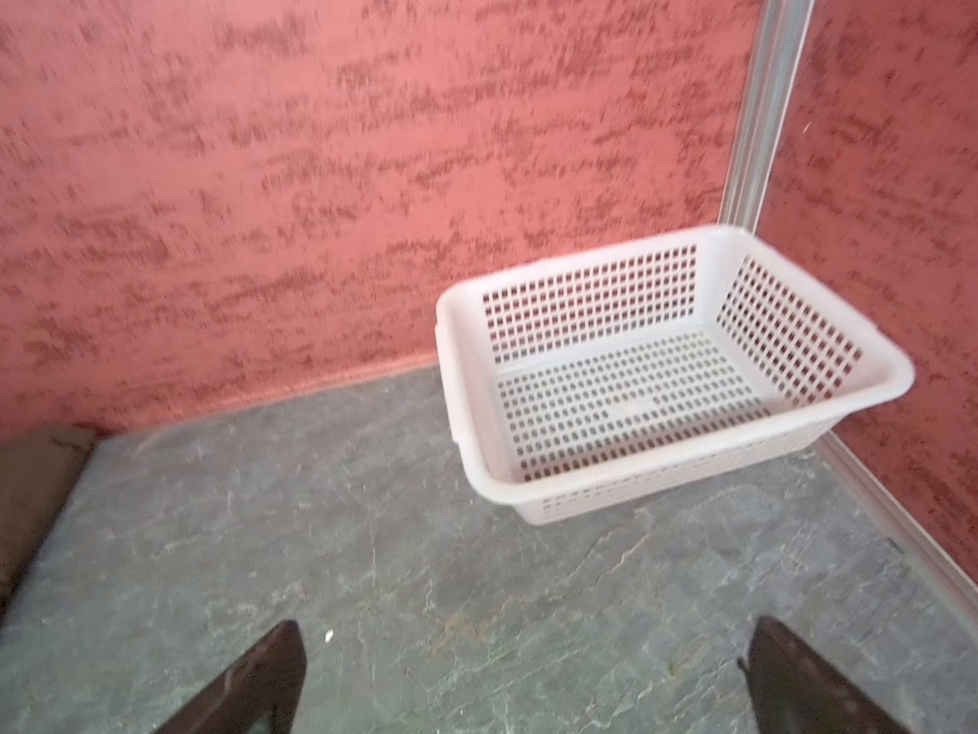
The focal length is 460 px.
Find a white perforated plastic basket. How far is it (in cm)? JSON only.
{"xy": [644, 364], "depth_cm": 51.3}
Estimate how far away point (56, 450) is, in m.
0.489
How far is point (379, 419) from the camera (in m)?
0.507
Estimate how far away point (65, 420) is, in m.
0.534
